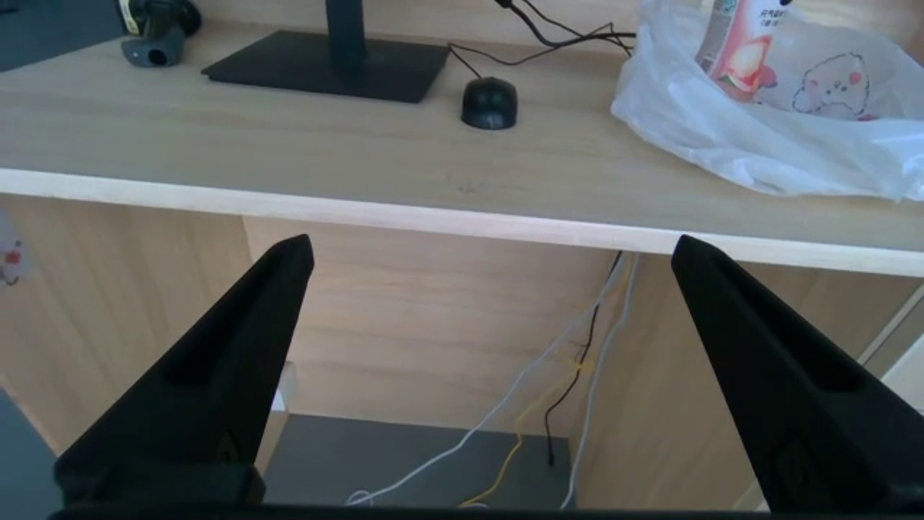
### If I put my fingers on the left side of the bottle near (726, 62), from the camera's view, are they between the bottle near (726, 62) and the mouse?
yes

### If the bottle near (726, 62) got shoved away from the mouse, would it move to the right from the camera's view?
yes

